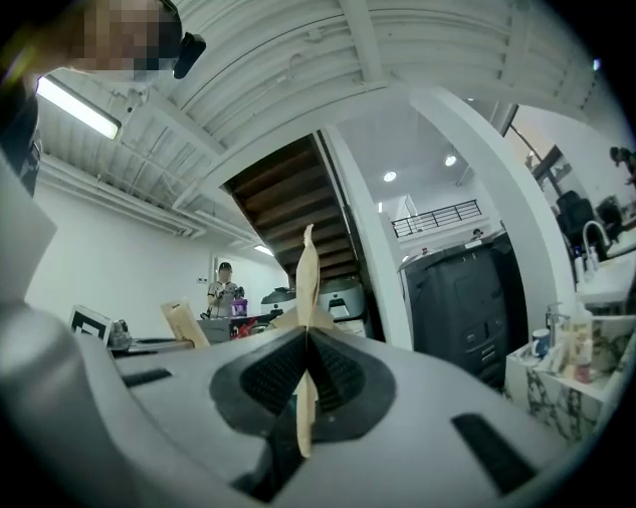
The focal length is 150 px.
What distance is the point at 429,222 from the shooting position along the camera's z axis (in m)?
5.515

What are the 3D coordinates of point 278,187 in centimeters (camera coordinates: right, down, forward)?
(-47.4, -81.9, 172.9)

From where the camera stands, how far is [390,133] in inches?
136.56

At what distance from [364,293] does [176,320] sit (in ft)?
5.460

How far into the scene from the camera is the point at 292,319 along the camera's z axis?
2.246 feet

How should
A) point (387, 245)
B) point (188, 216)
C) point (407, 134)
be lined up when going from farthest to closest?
point (407, 134)
point (188, 216)
point (387, 245)

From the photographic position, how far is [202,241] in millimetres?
2406

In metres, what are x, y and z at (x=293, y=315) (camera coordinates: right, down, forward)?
(-0.119, 0.311, 0.723)

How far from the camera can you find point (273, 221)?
2038 mm

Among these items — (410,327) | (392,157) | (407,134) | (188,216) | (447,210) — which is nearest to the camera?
(410,327)

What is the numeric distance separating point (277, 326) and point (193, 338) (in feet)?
1.399

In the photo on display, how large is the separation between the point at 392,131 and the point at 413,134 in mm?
779

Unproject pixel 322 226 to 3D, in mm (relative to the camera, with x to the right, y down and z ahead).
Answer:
(57, -393, 2130)

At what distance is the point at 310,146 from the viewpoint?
1.413 metres

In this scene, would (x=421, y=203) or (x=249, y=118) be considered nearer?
(x=249, y=118)

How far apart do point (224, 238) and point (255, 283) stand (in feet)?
4.201

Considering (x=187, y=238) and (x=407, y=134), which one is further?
(x=407, y=134)

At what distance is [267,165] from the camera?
1.565 m

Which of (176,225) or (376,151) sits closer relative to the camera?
(176,225)

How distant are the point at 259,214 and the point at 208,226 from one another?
101.5 centimetres

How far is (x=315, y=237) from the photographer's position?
7.101 feet

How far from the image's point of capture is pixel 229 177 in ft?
4.712

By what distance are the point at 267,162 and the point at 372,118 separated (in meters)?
3.459
